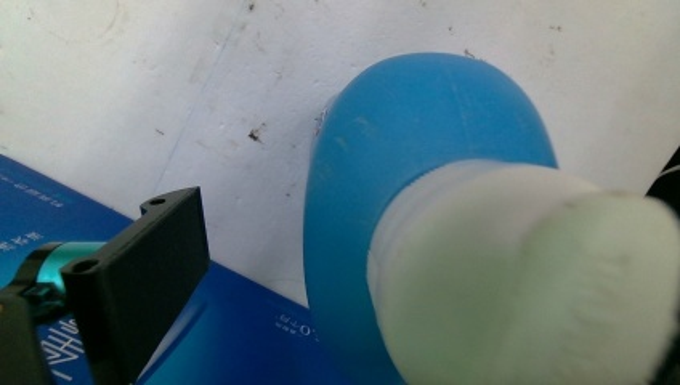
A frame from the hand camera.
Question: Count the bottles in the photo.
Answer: There is one bottle.

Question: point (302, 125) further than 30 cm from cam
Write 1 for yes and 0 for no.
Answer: 0

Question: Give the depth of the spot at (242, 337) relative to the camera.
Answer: 17.5 cm

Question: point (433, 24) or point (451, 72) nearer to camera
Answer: point (451, 72)

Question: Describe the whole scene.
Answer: A light blue bottle with a whitish top is seen close up from above, over a white surface marked with small dark specks. At the lower left, a black gripper part with a teal piece reaches in over a flat, dark blue printed item. Something black is partly visible at the right edge.

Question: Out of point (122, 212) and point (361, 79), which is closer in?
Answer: point (361, 79)

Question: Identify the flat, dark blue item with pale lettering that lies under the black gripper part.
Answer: It looks like a printed sheet or the face of a package, though which of these it is can't be told for sure.

